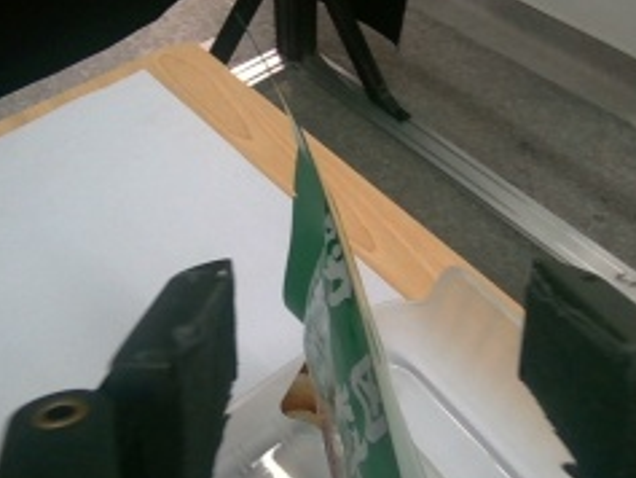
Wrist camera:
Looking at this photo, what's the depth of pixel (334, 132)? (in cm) roughly 141.7 centimetres
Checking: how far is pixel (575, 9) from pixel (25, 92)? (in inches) roughly 55.1 inches
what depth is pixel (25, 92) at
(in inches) roughly 56.9 inches
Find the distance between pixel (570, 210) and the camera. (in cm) roughly 126.0 centimetres
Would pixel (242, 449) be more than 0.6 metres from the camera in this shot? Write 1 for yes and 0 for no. 0
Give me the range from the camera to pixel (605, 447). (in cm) roughly 7.4 centimetres
